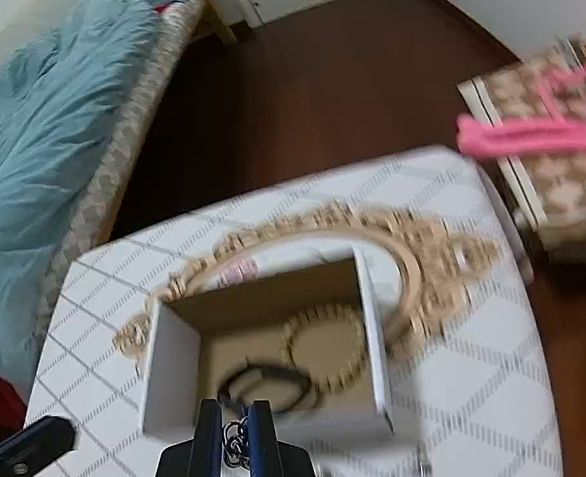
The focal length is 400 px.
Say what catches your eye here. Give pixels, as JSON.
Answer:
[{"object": "silver chain", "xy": [235, 445]}]

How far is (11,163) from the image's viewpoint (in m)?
0.615

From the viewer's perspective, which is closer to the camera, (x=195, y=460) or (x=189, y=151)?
(x=195, y=460)

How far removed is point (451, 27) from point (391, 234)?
1.585m

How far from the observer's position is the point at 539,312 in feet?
2.293

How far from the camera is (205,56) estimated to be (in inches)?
86.09

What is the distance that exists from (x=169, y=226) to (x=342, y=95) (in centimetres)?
108.2

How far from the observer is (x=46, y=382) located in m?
0.427

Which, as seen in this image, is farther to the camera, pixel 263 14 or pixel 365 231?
pixel 263 14

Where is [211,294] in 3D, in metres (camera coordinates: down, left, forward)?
(0.047, 0.068, 0.333)

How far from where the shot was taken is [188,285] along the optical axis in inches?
17.25

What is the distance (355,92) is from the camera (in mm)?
1394

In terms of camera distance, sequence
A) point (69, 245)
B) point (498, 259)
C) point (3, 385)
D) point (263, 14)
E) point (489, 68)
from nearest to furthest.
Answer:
1. point (498, 259)
2. point (3, 385)
3. point (69, 245)
4. point (489, 68)
5. point (263, 14)

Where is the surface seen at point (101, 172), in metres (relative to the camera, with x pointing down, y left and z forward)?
(-0.143, 0.375, 0.737)

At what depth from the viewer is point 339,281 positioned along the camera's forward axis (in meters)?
0.324

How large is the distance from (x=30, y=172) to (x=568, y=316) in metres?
1.042

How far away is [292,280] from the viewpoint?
0.322m

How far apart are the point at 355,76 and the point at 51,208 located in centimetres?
123.3
